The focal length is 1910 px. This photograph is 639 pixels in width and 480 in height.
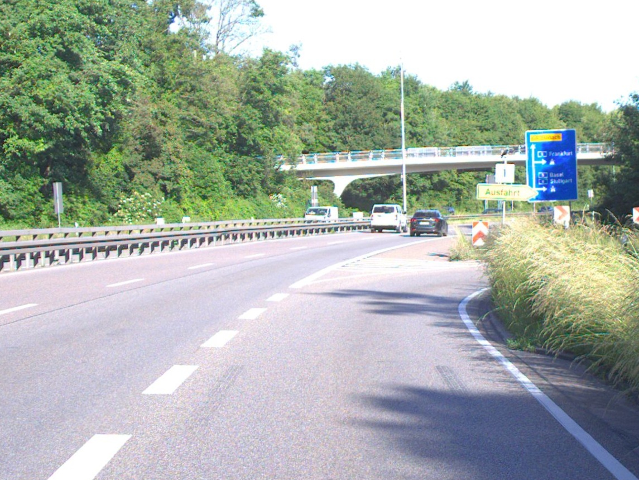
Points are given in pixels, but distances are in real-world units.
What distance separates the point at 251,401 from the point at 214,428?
203 cm

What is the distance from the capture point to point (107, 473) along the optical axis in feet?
36.4

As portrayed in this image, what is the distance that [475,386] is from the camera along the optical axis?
1680cm

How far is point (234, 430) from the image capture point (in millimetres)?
13405

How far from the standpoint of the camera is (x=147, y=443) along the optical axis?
12595mm

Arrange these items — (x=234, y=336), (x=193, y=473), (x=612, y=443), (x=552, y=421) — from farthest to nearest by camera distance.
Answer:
(x=234, y=336), (x=552, y=421), (x=612, y=443), (x=193, y=473)

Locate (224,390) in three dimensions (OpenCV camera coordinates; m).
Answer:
(-0.81, 1.28, 16.41)

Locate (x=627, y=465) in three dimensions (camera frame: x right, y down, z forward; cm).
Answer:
(189, 137, 1172)

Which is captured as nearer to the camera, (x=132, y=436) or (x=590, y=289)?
(x=132, y=436)

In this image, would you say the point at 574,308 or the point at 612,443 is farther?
the point at 574,308

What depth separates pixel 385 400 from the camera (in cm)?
1559

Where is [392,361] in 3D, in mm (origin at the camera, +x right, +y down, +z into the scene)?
(746, 1235, 19626)

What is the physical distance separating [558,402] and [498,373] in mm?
2558

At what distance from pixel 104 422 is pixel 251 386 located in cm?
310

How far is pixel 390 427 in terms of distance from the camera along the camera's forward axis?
1363cm

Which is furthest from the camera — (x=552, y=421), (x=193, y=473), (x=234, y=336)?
(x=234, y=336)

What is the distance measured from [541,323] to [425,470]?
11.6 m

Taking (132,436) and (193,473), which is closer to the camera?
(193,473)

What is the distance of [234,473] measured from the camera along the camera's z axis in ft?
36.6

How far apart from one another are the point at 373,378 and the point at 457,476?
21.9 ft

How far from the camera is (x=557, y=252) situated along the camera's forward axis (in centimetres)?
2145

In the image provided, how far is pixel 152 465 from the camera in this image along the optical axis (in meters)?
11.5

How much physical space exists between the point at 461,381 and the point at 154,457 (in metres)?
6.09
